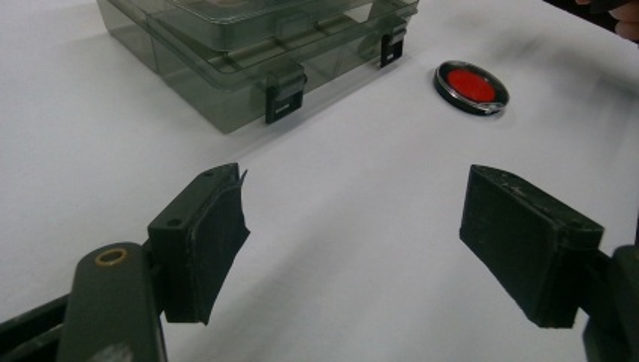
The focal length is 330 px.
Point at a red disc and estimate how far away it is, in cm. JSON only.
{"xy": [469, 85], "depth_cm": 26.5}
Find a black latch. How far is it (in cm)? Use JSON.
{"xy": [285, 88], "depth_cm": 17.9}
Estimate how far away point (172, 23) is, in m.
0.19
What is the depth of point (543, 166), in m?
0.23
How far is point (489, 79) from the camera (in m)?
0.27
